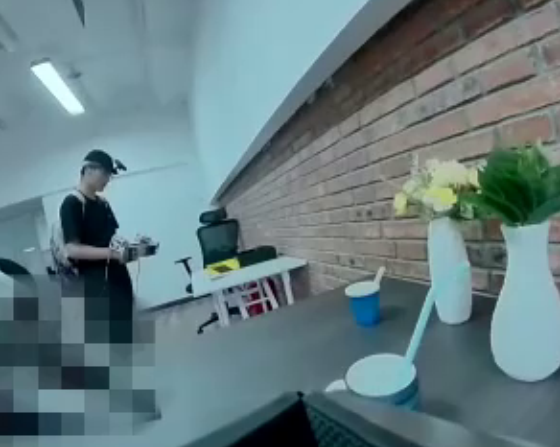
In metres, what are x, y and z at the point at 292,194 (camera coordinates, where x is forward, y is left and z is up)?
(1.536, -0.065, 0.154)

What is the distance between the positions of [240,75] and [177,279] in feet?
10.493

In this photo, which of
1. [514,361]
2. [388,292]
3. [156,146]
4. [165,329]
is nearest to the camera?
[514,361]

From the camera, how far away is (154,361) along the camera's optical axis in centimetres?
65.8

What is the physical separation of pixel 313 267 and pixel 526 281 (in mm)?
1215

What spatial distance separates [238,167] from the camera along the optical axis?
84.32 inches

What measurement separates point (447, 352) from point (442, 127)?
18.95 inches

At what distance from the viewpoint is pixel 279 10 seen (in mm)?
915

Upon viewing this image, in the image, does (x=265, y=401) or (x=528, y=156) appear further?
(x=265, y=401)

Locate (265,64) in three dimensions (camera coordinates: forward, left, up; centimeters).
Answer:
(113.6, 6.5, 65.7)

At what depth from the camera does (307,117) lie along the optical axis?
1192 mm

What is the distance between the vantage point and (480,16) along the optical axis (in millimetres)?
429

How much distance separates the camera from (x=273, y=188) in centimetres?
182.0

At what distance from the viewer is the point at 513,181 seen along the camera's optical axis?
0.256m

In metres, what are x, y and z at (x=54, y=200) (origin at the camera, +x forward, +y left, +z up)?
(3.601, 3.179, 0.382)

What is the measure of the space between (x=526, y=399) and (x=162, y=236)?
419.8 cm

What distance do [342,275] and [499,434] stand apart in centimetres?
97.5

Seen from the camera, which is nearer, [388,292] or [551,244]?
[551,244]

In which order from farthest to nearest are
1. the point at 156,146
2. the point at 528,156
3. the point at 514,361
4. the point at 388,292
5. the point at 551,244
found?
the point at 156,146
the point at 388,292
the point at 551,244
the point at 514,361
the point at 528,156

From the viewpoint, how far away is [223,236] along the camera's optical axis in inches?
122.04

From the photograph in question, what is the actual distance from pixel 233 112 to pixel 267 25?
77.7 cm

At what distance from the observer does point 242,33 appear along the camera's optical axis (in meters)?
1.314
